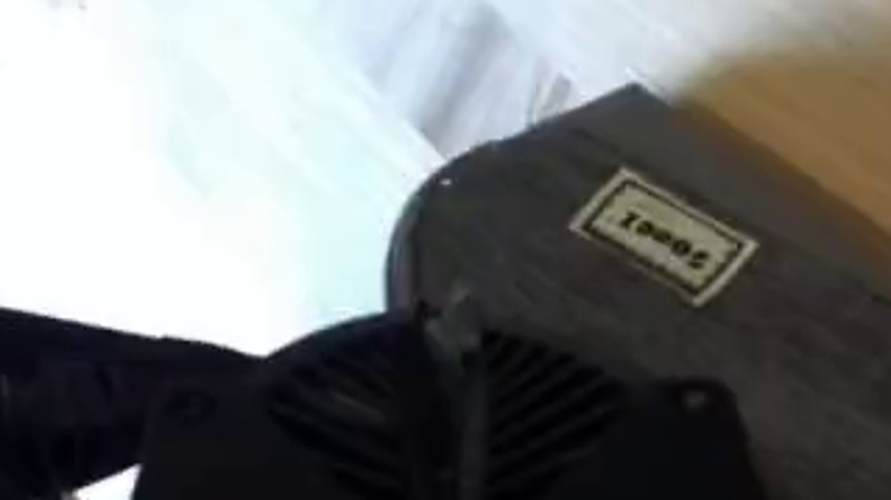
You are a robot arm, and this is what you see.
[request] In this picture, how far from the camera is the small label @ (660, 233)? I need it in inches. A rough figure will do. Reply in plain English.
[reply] The small label @ (660, 233) lies at roughly 9 inches from the camera.
